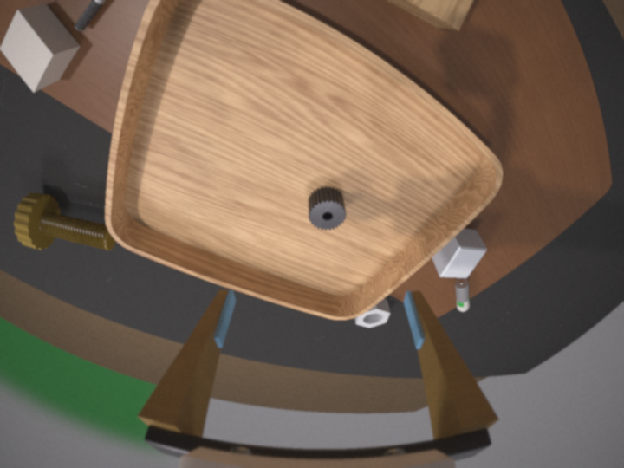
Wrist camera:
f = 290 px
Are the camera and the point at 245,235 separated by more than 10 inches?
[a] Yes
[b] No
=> b
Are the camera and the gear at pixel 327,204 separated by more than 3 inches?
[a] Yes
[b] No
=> a
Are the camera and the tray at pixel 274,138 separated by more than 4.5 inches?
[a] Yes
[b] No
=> a
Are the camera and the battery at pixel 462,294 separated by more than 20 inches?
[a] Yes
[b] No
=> b
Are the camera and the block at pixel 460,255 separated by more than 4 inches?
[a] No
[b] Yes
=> b
